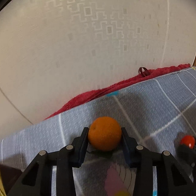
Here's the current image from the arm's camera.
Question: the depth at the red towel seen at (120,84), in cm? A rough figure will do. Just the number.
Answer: 19

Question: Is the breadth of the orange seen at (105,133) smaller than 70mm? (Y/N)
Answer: Y

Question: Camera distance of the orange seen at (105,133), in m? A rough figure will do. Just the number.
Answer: 0.09

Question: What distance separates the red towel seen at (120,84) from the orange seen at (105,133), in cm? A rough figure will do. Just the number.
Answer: 13

